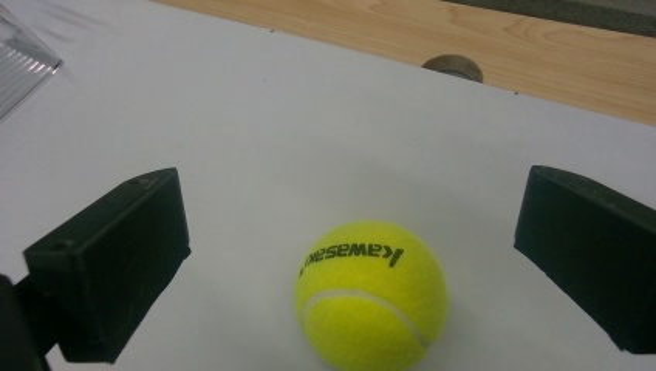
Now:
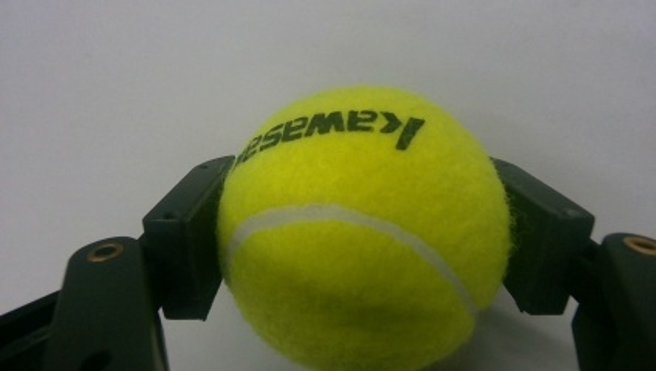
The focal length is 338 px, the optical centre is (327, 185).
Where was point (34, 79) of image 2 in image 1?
[138, 159]
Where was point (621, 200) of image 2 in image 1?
[536, 285]
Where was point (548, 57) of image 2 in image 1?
[498, 183]
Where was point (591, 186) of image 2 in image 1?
[519, 274]
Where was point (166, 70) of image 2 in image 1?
[236, 163]
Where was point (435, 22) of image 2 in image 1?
[426, 148]
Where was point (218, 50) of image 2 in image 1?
[275, 152]
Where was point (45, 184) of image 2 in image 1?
hidden
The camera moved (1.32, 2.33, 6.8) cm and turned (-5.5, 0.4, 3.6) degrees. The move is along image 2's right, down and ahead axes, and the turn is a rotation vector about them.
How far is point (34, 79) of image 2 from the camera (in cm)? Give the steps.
In image 1: (138, 159)
Lens distortion: small
Without the rotation = (138, 159) rotated by (5.5, -0.4, -3.6) degrees = (131, 138)
Parallax in x = 131 − 34 = 97 px
Pixels from centre = 131 − 327 = -196 px
Depth = (focal length × move right − pixels from centre × move ahead) / parallax = (338 × 1.32 − (-196) × 6.8) / 97 = (446.16 − (-1332.8)) / 97 = 1778.96 / 97 = 18.3 cm
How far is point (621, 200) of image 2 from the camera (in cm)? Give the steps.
In image 1: (536, 285)
Lens distortion: small
Without the rotation = (536, 285) rotated by (5.5, -0.4, -3.6) degrees = (533, 237)
Parallax in x = 533 − 621 = -88 px
Pixels from centre = 533 − 327 = 206 px
Depth = (focal length × move right − pixels from centre × move ahead) / parallax = (338 × 1.32 − 206 × 6.8) / (-88) = (446.16 − 1400.8) / (-88) = -954.64 / (-88) = 10.8 cm
